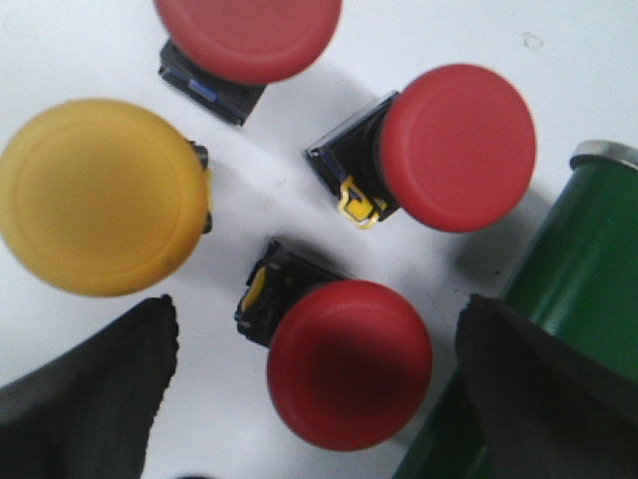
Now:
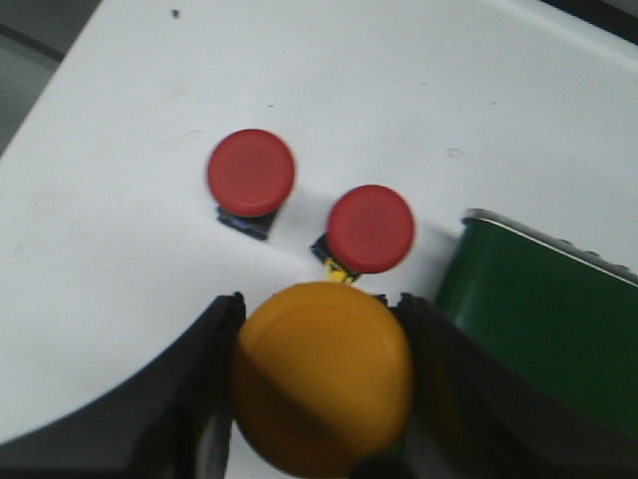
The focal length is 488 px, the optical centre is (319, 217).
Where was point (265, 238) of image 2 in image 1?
[241, 121]
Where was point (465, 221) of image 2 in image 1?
[584, 157]
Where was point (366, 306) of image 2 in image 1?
moved
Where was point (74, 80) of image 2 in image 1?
out of view
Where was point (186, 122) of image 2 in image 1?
out of view
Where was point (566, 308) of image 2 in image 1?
out of view
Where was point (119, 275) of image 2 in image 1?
out of view
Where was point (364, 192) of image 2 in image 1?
[461, 77]
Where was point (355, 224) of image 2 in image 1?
[438, 135]
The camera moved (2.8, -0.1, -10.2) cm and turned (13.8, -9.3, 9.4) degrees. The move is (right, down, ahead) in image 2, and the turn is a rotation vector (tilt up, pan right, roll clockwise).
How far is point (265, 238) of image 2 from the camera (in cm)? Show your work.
In image 1: (241, 121)
Lens distortion: small
Without the rotation = (241, 121) rotated by (-13.8, 9.3, -9.4) degrees = (317, 247)
Disparity in x = 317 - 265 = 52 px
Pixels from centre = 317 - 319 = -2 px
Depth = (focal length * move right - pixels from centre * move ahead) / disparity = (488 * 2.8 - (-2) * (-10.2)) / 52 = (1366.4 - 20.4) / 52 = 1346 / 52 = 25.9 cm
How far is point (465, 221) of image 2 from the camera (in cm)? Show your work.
In image 1: (584, 157)
Lens distortion: small
Without the rotation = (584, 157) rotated by (-13.8, 9.3, -9.4) degrees = (688, 221)
Disparity in x = 688 - 465 = 223 px
Pixels from centre = 688 - 319 = 369 px
Depth = (focal length * move right - pixels from centre * move ahead) / disparity = (488 * 2.8 - 369 * (-10.2)) / 223 = (1366.4 - (-3763.8)) / 223 = 5130.2 / 223 = 23.0 cm
